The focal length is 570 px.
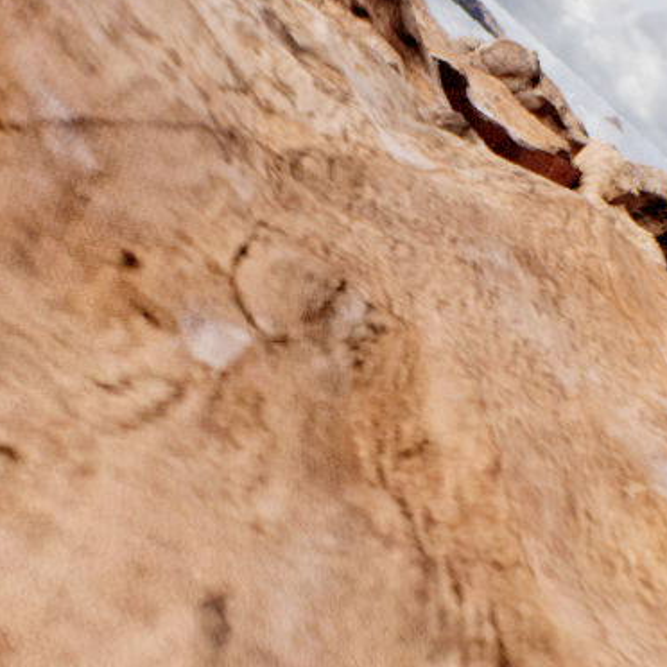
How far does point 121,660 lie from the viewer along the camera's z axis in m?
2.35

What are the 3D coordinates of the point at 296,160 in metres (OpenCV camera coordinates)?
(-0.44, -2.11, 7.21)

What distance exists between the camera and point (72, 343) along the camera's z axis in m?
3.64

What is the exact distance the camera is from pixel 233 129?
20.9 feet

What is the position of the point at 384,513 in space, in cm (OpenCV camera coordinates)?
(43, 150, 465)

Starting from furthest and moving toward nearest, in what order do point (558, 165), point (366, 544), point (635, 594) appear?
point (558, 165) > point (635, 594) > point (366, 544)

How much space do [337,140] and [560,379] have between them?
14.5 feet

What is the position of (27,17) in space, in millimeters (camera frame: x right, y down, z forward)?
(-2329, -2401, 4571)

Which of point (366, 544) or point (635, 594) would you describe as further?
point (635, 594)

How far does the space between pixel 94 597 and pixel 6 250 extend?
231cm

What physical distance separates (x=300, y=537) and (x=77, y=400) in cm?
181

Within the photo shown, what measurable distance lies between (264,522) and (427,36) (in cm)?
4174

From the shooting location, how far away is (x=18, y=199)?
3912 mm

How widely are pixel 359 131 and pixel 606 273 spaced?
15.9 feet

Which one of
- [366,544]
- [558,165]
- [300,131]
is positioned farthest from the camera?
[558,165]

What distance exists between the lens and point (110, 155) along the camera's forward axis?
4.79 meters

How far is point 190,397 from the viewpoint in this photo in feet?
13.7

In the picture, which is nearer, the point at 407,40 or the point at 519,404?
the point at 519,404

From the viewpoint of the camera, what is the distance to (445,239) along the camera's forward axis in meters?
8.17

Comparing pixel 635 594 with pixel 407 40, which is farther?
pixel 407 40

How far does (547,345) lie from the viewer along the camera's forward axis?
26.1 ft

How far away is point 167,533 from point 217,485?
2.29 ft

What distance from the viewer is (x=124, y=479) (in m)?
3.13
